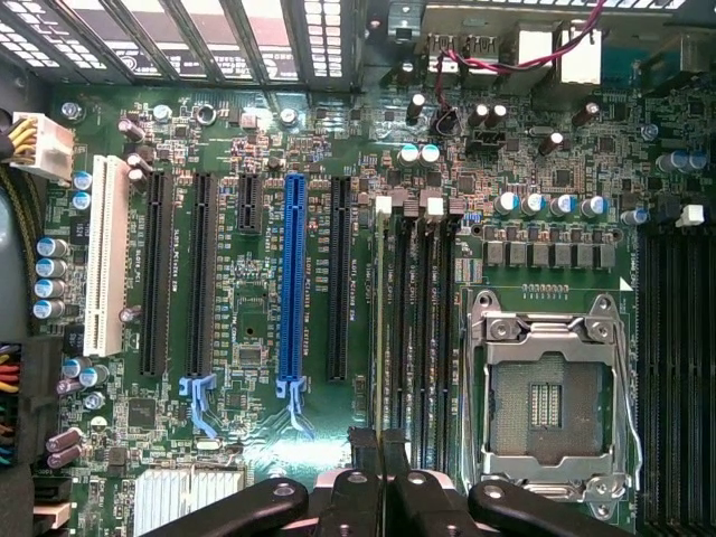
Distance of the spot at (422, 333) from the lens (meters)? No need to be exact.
0.20 meters.

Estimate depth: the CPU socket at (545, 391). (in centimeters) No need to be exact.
20 centimeters.

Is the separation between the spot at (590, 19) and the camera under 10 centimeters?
No.

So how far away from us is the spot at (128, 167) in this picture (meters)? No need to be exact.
0.20 meters.

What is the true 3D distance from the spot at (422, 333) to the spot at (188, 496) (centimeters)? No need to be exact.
12 centimeters.

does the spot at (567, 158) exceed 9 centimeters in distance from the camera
Yes.

